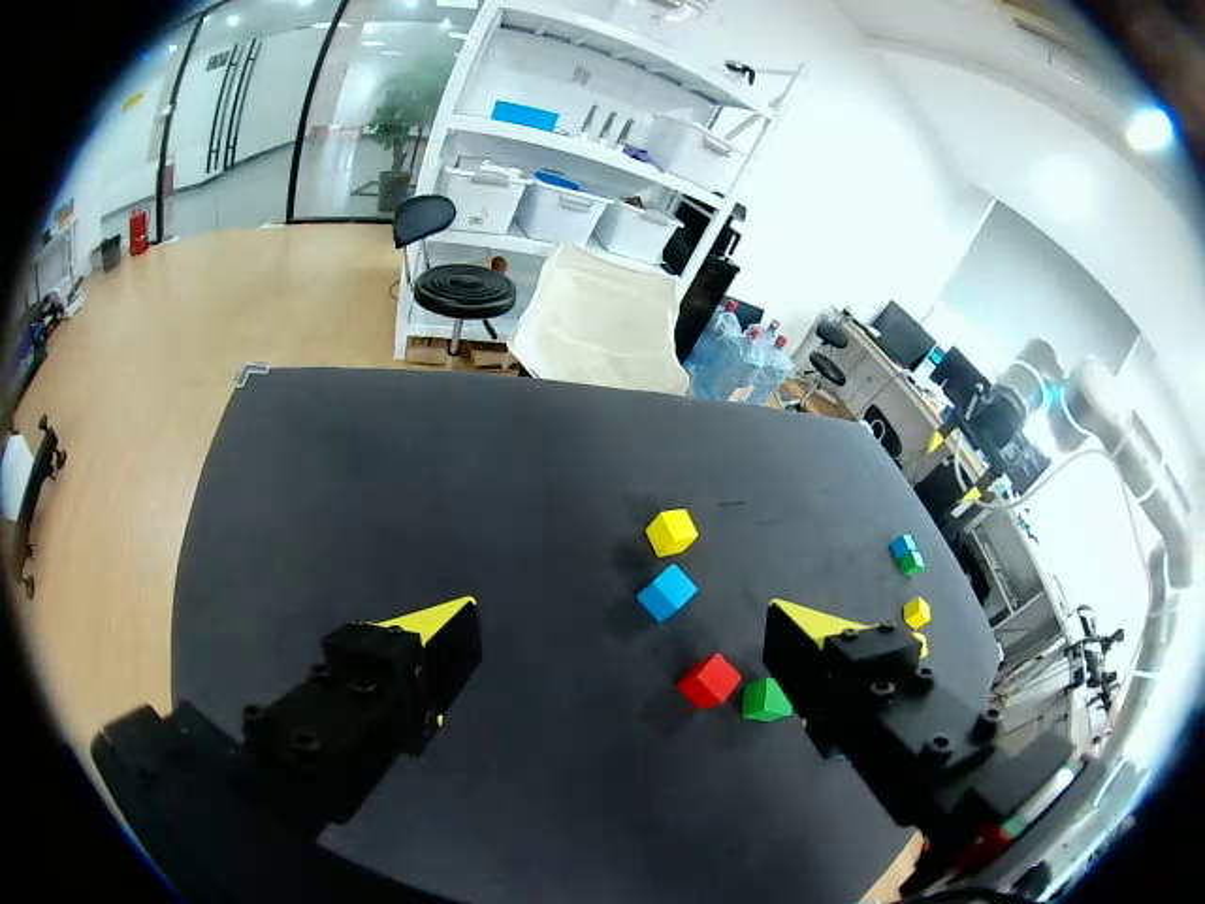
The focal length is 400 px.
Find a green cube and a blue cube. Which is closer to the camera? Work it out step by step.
Green cube: pixel (767, 705), depth ~ 25.1 cm
Blue cube: pixel (671, 588), depth ~ 29.6 cm
Compare the depths: 25.1 < 29.6
Closer to the camera: green cube
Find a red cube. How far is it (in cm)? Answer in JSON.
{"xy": [712, 678], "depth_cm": 25.2}
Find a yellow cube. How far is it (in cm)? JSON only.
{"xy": [671, 532], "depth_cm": 33.6}
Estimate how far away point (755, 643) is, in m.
0.32
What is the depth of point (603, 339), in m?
1.31
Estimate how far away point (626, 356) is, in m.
1.32
